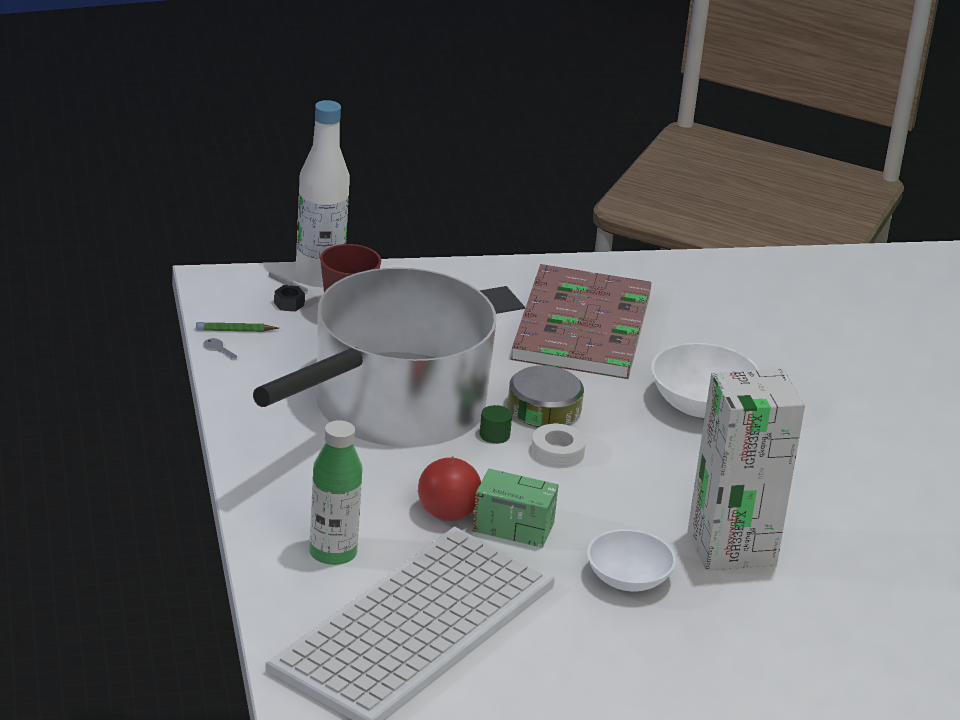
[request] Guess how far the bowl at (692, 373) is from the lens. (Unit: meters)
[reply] 2.87 meters
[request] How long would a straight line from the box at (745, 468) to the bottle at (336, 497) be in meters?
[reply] 0.42 meters
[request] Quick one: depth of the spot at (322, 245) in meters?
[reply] 2.96 meters
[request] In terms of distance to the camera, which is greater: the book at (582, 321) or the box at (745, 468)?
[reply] the book
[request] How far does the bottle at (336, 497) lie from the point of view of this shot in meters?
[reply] 2.48 meters
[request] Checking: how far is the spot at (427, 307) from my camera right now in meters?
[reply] 2.84 meters
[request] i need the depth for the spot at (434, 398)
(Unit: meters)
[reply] 2.69 meters
